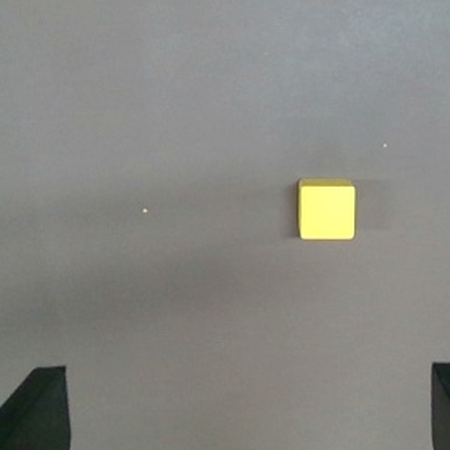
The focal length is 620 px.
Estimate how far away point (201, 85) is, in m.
0.60
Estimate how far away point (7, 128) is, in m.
0.60
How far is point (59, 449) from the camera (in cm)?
14.7
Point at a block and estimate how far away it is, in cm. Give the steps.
Position in the image: (326, 211)
Endpoints: (327, 179), (327, 240)
Apparent size = 240 - 179 = 61 px
True size: about 5.7 cm
Distance = focal length * true size / apparent size = 620 * 5.7 / 61 = 57.9 cm
